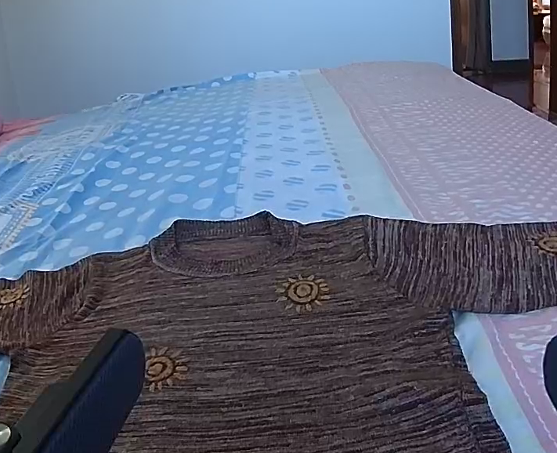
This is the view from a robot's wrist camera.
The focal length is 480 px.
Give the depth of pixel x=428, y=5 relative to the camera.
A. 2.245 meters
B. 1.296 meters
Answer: A
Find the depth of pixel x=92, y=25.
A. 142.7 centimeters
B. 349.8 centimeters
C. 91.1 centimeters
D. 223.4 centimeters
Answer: D
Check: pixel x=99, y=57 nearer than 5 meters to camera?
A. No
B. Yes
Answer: B
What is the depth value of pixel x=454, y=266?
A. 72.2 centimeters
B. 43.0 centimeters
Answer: B
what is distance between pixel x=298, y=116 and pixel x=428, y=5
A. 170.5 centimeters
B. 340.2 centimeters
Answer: A
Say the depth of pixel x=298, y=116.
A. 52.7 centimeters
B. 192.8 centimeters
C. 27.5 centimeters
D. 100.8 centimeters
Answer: D
